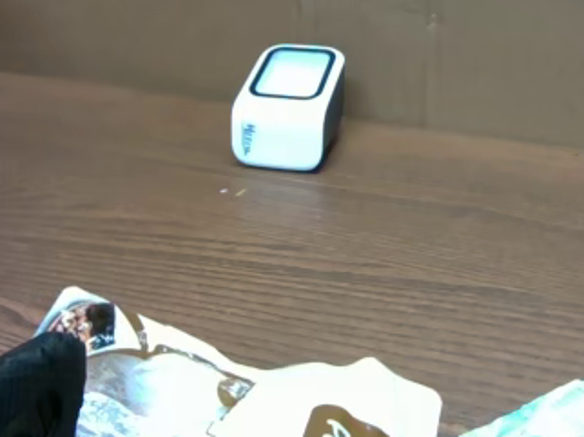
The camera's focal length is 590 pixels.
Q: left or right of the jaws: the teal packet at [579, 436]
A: right
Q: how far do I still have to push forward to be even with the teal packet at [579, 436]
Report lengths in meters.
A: 0.114
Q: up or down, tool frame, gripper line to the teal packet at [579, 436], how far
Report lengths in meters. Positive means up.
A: -0.155
